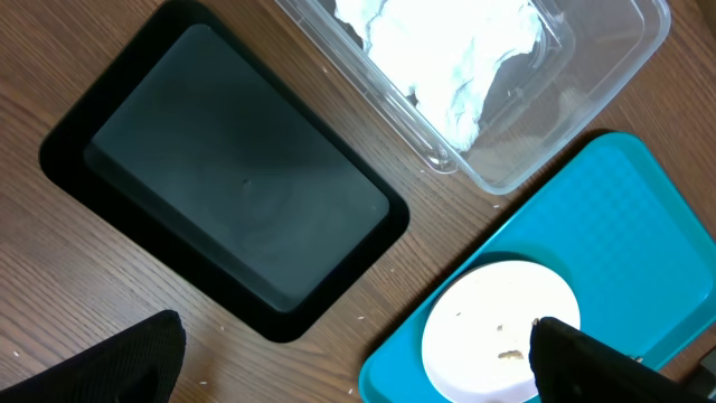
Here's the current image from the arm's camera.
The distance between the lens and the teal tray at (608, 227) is 41.5 cm.
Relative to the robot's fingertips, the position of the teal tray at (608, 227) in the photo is higher.
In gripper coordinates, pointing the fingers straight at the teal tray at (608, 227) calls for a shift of 28.5 cm to the right and 13.6 cm down.
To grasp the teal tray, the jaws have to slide right.
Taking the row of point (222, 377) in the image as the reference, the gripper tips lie above it.
